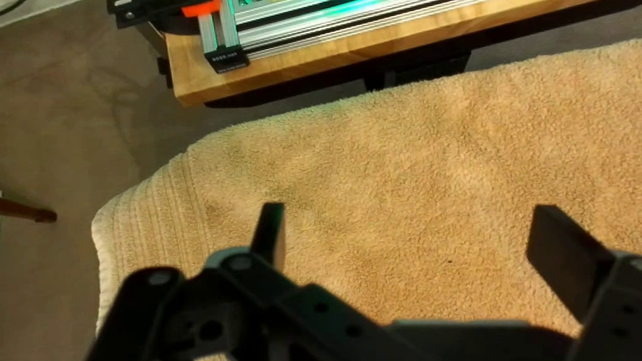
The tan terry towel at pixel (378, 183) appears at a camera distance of 40.4 centimetres.
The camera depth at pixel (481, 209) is 39.0 centimetres.
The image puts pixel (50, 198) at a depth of 125.6 centimetres.
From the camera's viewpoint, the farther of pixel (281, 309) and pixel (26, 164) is pixel (26, 164).
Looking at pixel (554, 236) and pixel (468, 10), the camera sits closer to pixel (554, 236).
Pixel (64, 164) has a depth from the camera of 127.6 centimetres.
